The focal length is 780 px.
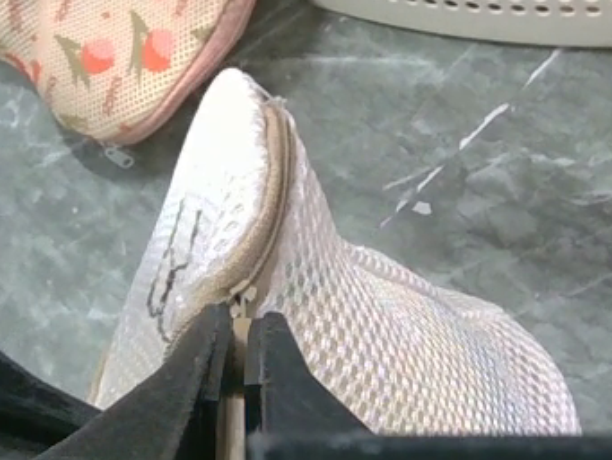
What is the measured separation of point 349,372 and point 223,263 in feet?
0.130

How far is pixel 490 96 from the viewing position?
376mm

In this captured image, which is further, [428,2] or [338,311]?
[428,2]

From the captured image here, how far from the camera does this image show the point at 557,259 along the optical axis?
1.101 ft

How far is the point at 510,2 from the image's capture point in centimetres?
34.0

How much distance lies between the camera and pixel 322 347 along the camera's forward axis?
17.6cm

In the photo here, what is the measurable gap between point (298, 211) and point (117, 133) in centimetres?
25.9

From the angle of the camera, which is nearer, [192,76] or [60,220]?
[192,76]

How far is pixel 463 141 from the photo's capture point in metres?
0.373

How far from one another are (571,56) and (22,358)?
327 mm

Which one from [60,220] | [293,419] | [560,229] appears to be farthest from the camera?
[60,220]

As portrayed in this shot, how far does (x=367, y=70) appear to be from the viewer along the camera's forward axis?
0.410 m

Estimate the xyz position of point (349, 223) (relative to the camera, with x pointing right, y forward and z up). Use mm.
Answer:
(20, 381, 3)

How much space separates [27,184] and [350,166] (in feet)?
0.701

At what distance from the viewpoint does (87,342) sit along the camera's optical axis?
416 millimetres

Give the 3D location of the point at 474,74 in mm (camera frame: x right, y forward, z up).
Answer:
(82, 384, 76)

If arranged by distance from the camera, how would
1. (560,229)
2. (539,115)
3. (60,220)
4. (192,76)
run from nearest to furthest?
(560,229)
(539,115)
(192,76)
(60,220)

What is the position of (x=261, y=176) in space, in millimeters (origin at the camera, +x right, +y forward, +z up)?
(-11, 182, 12)

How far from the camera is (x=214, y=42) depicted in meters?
0.392

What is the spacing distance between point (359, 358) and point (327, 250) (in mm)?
27

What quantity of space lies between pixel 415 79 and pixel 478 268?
0.106 metres

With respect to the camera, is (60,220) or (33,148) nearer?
(60,220)

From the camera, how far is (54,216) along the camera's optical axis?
18.04 inches
